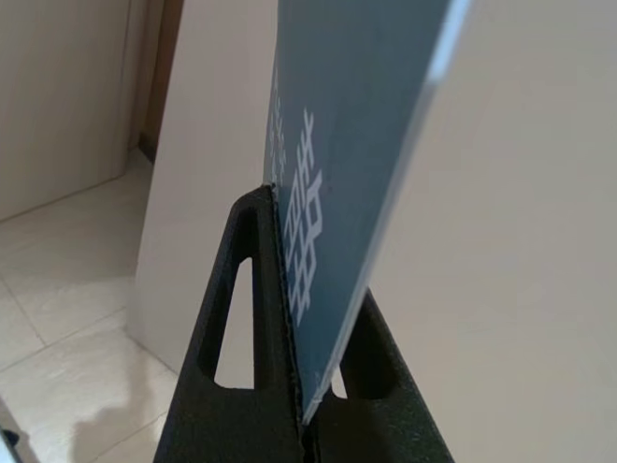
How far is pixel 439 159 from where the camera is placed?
445 millimetres

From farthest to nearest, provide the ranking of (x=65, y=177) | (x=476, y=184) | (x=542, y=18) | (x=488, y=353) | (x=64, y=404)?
(x=65, y=177) > (x=64, y=404) > (x=488, y=353) > (x=476, y=184) > (x=542, y=18)

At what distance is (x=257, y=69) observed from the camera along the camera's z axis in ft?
1.517

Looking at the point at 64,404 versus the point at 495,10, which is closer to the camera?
the point at 495,10

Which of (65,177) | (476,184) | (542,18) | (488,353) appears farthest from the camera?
(65,177)

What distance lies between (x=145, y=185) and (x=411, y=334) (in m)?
0.720

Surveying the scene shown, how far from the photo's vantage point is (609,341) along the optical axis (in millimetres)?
459

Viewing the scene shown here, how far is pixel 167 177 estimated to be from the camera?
0.601m

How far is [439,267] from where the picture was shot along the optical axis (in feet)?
1.630

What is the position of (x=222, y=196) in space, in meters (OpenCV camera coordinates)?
(-0.086, -0.033, 0.577)

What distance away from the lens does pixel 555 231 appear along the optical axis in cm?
43.2

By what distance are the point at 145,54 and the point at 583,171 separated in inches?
30.82

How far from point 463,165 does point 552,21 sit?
0.109 metres

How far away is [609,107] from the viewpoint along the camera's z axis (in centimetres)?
37.3

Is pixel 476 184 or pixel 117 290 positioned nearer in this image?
pixel 476 184

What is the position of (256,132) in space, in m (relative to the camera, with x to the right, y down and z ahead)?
(-0.046, -0.082, 0.500)

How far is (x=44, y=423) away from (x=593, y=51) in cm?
79.6

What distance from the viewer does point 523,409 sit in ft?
1.773

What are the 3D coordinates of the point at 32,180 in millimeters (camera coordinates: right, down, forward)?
(-488, -89, 1001)

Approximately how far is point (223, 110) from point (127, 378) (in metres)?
0.542

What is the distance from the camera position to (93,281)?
3.191 ft

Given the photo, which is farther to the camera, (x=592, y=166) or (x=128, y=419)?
(x=128, y=419)

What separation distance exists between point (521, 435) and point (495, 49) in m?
0.349
